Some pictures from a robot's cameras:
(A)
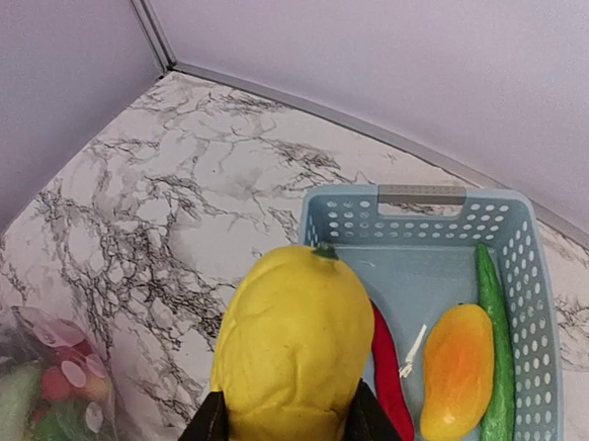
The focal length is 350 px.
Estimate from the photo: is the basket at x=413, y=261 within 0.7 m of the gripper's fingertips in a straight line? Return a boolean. true
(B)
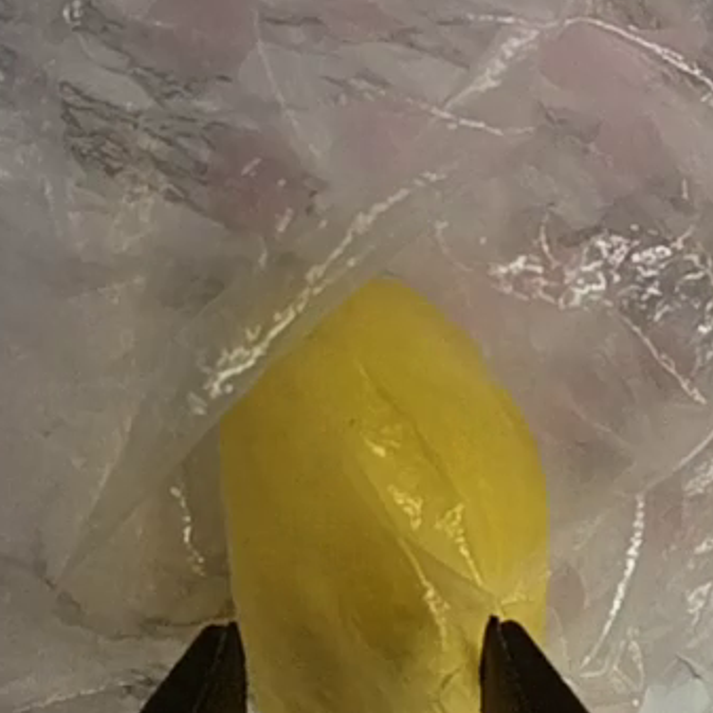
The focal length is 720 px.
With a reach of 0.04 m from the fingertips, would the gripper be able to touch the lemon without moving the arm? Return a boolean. true
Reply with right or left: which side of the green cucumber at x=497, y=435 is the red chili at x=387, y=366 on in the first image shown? left
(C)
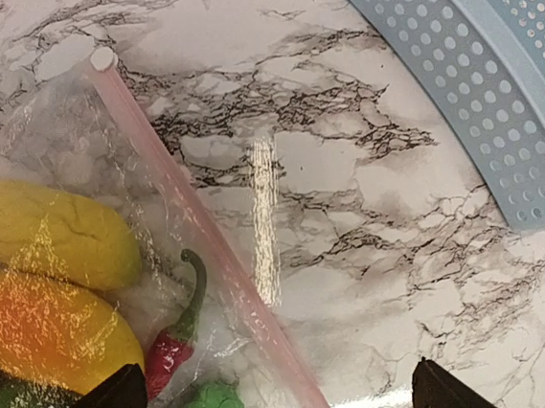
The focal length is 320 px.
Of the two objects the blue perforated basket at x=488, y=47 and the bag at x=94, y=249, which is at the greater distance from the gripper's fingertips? blue perforated basket
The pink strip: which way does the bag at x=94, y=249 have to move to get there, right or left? right
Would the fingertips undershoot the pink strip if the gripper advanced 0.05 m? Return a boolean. true
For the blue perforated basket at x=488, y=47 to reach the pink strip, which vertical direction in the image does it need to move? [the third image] down
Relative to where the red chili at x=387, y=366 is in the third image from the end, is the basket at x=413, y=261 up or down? up
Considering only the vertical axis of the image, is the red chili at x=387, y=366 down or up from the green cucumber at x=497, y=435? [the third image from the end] up
